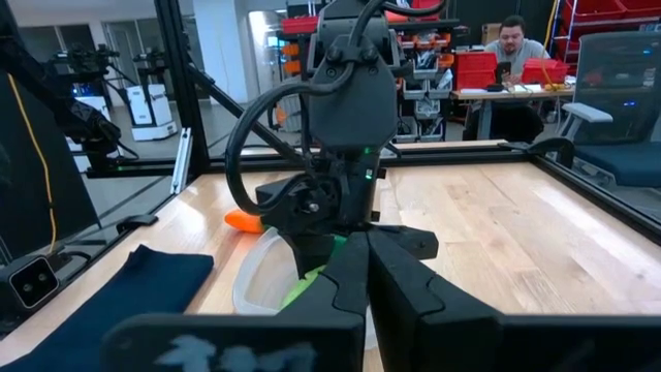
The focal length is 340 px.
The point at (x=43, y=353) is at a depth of 30 cm.
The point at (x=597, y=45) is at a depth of 213 cm.
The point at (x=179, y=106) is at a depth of 72 cm.
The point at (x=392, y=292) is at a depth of 7 cm.
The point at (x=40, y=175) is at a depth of 206 cm.
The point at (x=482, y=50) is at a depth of 269 cm.
